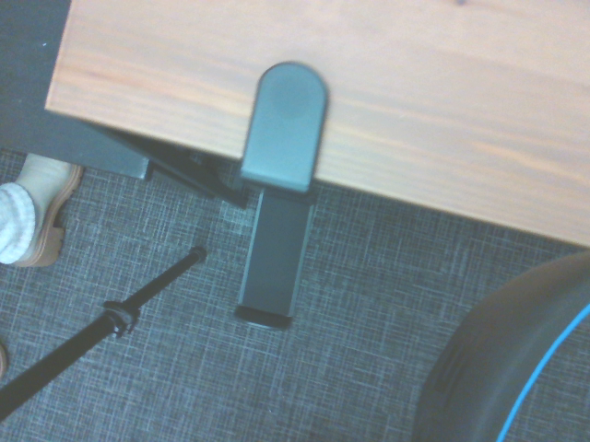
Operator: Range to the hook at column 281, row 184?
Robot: Around 292 millimetres.
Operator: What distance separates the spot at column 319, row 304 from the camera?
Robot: Around 1038 millimetres.
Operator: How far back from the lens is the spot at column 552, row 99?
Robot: Around 298 millimetres.
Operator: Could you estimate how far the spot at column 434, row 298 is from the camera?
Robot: Around 1031 millimetres.
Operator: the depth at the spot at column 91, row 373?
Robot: Around 1053 millimetres.
